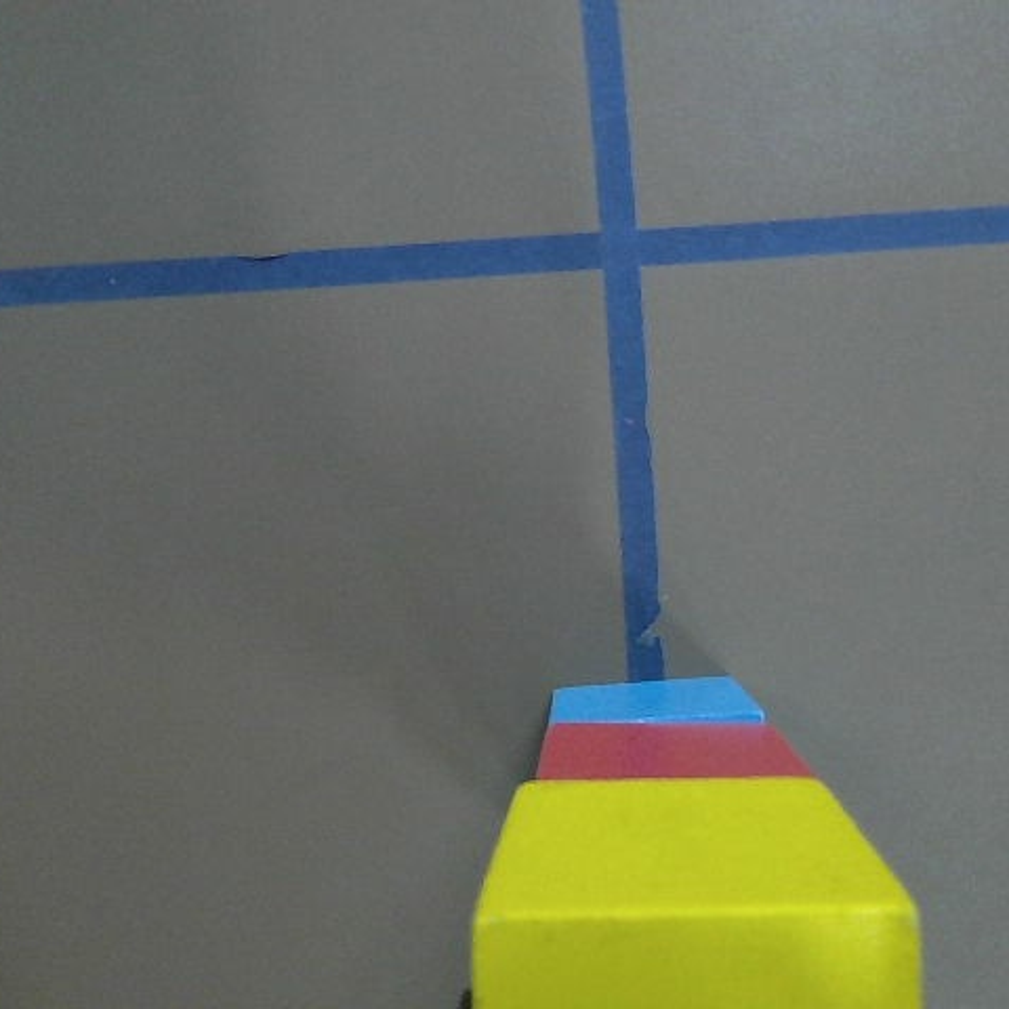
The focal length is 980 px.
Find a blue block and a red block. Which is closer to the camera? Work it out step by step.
Blue block: pixel (703, 698), depth ~ 23.7 cm
Red block: pixel (581, 751), depth ~ 19.9 cm
Comparison: 19.9 < 23.7
Closer: red block
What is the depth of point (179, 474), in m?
0.26
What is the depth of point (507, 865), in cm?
12.7
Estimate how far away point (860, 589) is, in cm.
26.6
